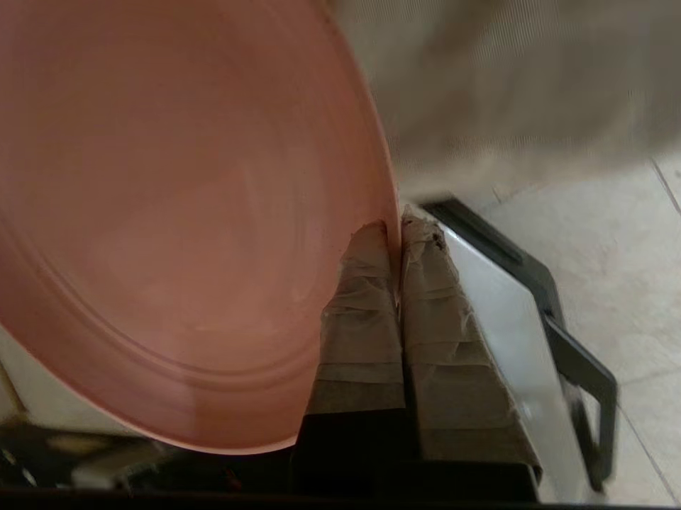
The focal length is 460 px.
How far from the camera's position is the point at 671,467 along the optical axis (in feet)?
2.230

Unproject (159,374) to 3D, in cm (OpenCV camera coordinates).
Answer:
(-8.2, 5.4, 21.0)

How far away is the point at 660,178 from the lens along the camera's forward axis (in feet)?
1.777

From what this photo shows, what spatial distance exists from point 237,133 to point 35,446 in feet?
1.795

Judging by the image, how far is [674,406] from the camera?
0.642 m

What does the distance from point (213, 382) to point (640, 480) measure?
2.622 ft

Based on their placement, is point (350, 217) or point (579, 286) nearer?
point (350, 217)

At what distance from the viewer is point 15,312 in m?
0.201

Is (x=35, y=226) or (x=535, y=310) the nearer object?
(x=35, y=226)

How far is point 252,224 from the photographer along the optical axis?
194 mm

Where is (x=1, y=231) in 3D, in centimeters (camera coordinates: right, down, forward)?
(-14.6, -1.0, 20.0)

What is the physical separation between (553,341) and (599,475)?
0.187 meters

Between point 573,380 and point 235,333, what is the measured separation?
1.264ft

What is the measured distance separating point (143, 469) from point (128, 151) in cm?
38.3

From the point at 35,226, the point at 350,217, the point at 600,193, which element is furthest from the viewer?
the point at 600,193

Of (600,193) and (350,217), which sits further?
(600,193)

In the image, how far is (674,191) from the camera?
539 mm

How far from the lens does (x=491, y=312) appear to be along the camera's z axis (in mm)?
443

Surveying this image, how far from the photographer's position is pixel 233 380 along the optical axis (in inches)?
8.01

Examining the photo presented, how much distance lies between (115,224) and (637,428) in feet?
2.572

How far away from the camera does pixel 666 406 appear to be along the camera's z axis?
64.7cm

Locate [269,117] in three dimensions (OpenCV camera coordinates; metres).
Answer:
(-0.026, -0.050, 0.167)

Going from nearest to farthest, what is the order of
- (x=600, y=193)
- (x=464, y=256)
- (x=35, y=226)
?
(x=35, y=226) < (x=464, y=256) < (x=600, y=193)
